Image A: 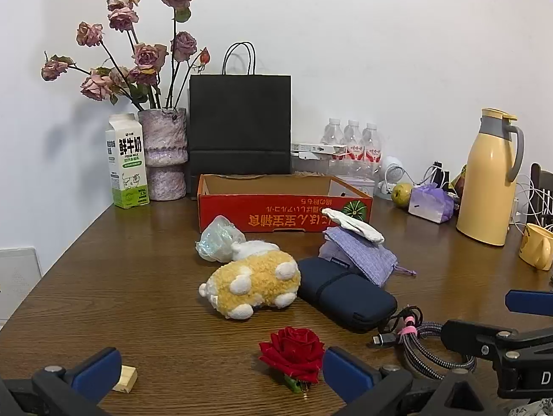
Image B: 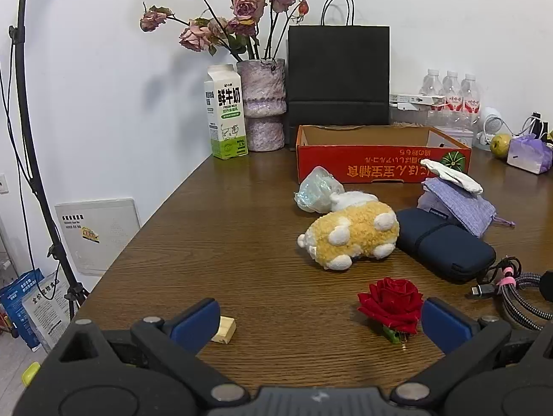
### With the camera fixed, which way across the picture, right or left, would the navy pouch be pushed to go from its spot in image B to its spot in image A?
left

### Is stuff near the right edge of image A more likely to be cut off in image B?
yes

